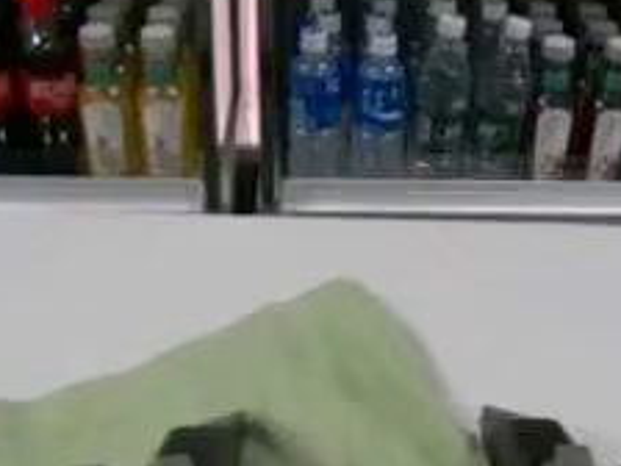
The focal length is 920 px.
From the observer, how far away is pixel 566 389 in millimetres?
224

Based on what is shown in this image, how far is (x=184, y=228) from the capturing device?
0.882 ft

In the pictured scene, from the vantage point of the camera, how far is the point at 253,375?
221mm

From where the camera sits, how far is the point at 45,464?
0.649 ft

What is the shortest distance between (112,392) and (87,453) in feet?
0.057

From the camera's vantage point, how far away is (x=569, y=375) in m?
0.229

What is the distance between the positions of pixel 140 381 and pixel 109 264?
46 mm

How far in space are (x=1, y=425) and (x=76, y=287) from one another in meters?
0.049

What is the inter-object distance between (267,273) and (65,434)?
0.073 metres

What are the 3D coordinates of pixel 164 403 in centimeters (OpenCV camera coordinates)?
(-3.3, 3.9, 21.3)

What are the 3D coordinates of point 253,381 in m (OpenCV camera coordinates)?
(-0.013, 0.036, 0.219)

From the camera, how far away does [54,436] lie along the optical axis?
0.204m

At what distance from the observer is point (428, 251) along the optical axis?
268 millimetres

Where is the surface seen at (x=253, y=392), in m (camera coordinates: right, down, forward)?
(-0.013, 0.038, 0.217)

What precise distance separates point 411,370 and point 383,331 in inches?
0.58

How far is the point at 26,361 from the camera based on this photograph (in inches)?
8.74

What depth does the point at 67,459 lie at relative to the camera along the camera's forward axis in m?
0.200
